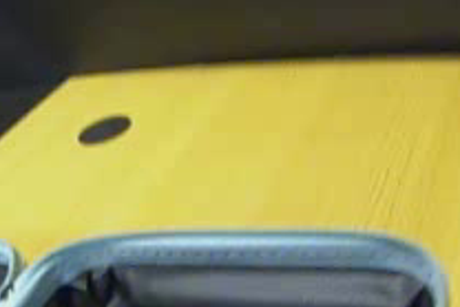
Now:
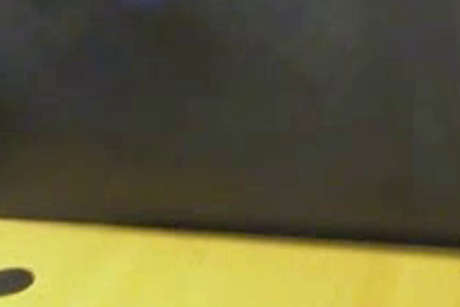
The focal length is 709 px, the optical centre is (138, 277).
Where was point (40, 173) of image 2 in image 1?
[127, 27]
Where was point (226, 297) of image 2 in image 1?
[318, 123]
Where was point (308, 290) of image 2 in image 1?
[398, 110]
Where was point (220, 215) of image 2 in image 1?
[306, 47]
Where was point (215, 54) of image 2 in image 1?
out of view
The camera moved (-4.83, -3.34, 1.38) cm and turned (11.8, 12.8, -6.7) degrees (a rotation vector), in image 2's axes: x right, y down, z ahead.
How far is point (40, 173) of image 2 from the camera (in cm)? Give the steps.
In image 1: (127, 27)
Lens distortion: too large to triangulate
Depth by eye ≈ 72.4 cm
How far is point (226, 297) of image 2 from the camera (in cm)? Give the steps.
In image 1: (318, 123)
Lens distortion: too large to triangulate
Depth by eye ≈ 61.1 cm
